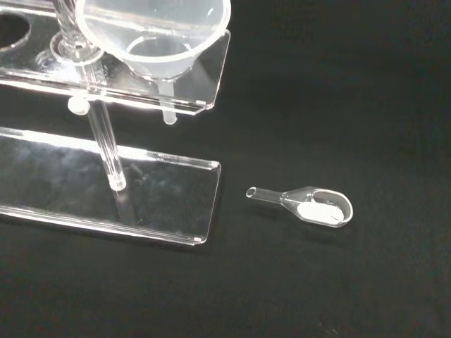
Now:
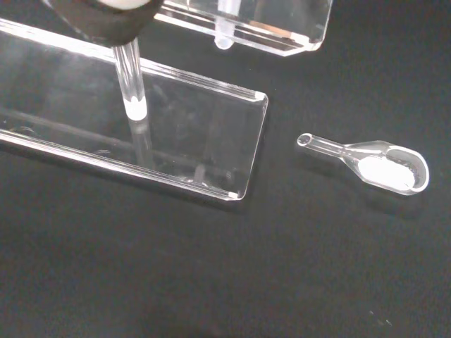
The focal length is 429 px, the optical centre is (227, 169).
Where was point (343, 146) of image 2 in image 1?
[281, 194]
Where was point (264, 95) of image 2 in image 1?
[218, 163]
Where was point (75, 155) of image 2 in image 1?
[70, 222]
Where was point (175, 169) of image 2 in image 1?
[150, 224]
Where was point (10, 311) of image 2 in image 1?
out of view
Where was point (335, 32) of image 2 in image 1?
[270, 113]
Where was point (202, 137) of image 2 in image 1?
[171, 199]
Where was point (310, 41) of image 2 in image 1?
[206, 103]
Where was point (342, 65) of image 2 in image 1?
[277, 136]
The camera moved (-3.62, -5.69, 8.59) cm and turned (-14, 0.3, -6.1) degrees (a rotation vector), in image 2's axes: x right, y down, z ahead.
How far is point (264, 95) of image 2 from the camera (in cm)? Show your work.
Same point in image 1: (218, 163)
Lens distortion: small
Corrected for the turn = (218, 163) rotated by (14, -0.3, 6.1) degrees = (222, 55)
Parallax in x = 222 - 264 = -42 px
Pixels from centre = 222 - 227 = -5 px
Depth = (focal length × move right - pixels from centre × move ahead) / parallax = (429 × (-3.62) - (-5) × 8.59) / (-42) = (-1552.98 - (-42.95)) / (-42) = -1510.03 / (-42) = 36.0 cm
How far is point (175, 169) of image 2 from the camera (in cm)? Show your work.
Same point in image 1: (150, 224)
Lens distortion: small
Corrected for the turn = (150, 224) rotated by (14, -0.3, 6.1) degrees = (148, 110)
Parallax in y = 110 - 169 = -59 px
Pixels from centre = 110 - 169 = -59 px
Depth = (focal length × move down - pixels from centre × move ahead) / parallax = (429 × (-5.69) - (-59) × 8.59) / (-59) = (-2441.01 - (-506.81)) / (-59) = -1934.2 / (-59) = 32.8 cm
